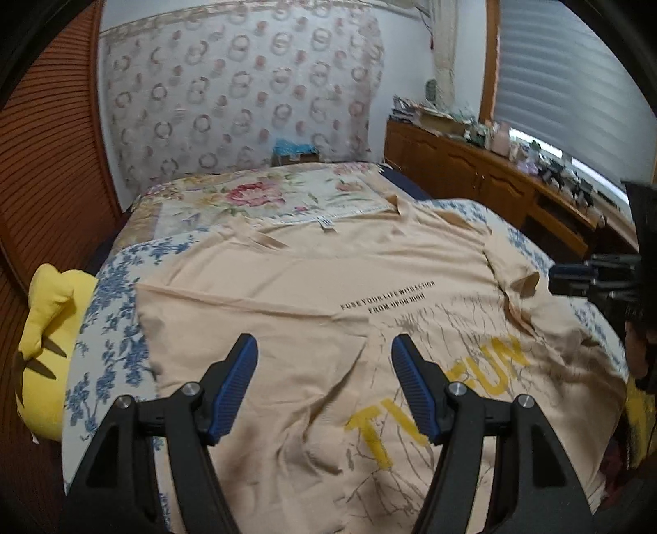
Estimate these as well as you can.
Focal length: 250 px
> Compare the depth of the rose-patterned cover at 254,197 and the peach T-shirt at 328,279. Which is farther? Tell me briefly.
I think the rose-patterned cover.
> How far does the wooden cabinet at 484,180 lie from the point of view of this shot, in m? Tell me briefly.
About 1.26 meters.
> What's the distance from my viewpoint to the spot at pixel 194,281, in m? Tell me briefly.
I'd estimate 0.24 meters.
